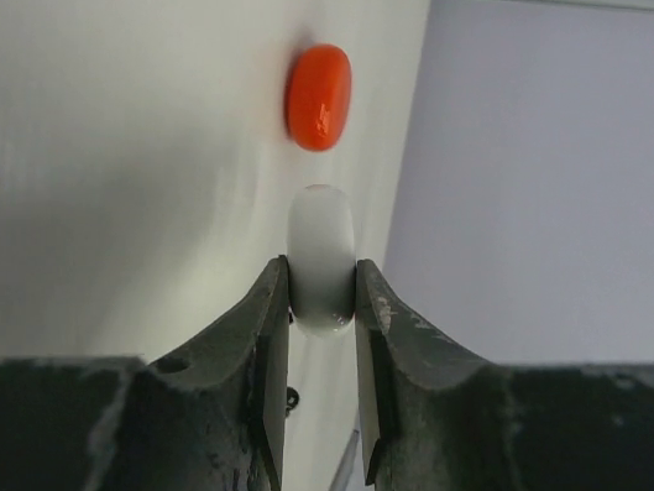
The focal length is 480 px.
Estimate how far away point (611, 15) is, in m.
0.65
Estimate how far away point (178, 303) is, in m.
0.15
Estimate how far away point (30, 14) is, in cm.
8.1
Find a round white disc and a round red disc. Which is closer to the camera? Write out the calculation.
Round white disc: pixel (320, 245), depth ≈ 13.4 cm
Round red disc: pixel (319, 95), depth ≈ 20.5 cm
Compare the depths: 13.4 < 20.5
Closer: round white disc
